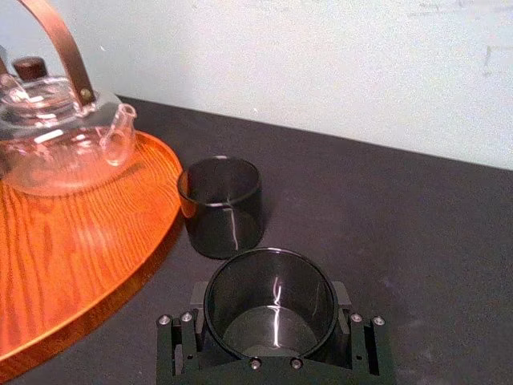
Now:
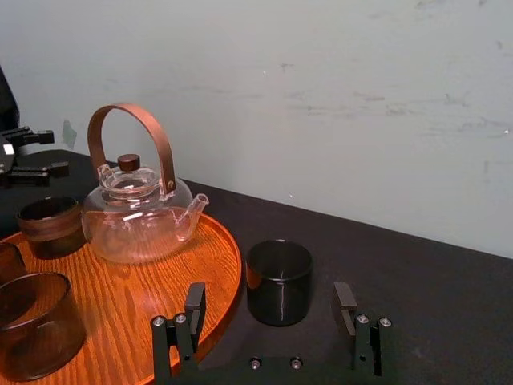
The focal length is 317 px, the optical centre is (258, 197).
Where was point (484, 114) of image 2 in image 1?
out of view
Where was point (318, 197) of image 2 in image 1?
[285, 109]
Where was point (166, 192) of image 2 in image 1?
[81, 104]
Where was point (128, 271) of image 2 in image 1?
[52, 205]
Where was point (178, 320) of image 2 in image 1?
on the gripper
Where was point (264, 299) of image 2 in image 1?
[201, 229]
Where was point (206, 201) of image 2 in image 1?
[132, 114]
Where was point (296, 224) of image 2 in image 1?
[258, 141]
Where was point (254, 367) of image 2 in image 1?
on the gripper
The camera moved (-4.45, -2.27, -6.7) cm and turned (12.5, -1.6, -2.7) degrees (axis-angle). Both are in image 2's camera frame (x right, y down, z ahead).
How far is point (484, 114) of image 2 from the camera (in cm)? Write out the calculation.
In image 1: out of view, so can't triangulate
Depth ≈ 36.7 cm
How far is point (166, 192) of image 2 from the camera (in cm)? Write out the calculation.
In image 1: (81, 104)
Lens distortion: small
Corrected for the turn = (81, 104) rotated by (-12.5, 1.6, 2.7) degrees = (102, 169)
Disparity in x = 102 − 166 = -64 px
Pixels from centre = 102 − 258 = -156 px
Depth = (focal length × move right − pixels from centre × move ahead) / disparity = (317 × (-4.45) − (-156) × (-6.7)) / (-64) = (-1410.65 − 1045.2) / (-64) = -2455.85 / (-64) = 38.4 cm
